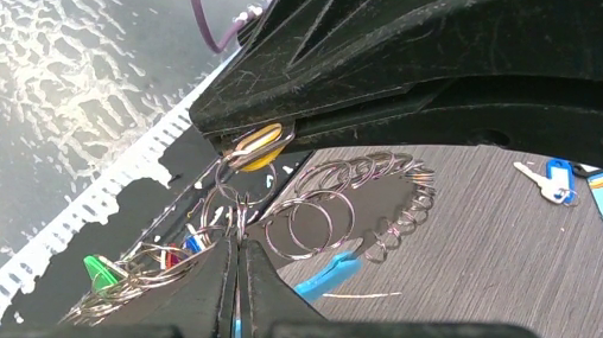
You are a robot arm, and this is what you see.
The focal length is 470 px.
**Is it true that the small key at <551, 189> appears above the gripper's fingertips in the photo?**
Yes.

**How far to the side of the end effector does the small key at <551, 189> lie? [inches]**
Right by 11.2 in.

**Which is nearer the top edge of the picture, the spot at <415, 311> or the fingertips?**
The fingertips.

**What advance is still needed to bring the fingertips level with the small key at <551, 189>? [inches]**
7.7 in.

